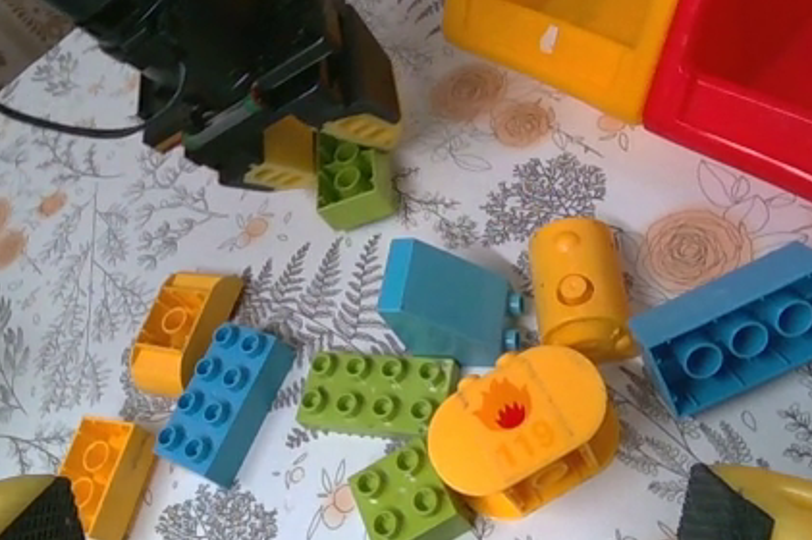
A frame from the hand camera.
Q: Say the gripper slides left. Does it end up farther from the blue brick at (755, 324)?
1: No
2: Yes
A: 2
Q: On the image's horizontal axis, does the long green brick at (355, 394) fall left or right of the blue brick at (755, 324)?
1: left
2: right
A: 1
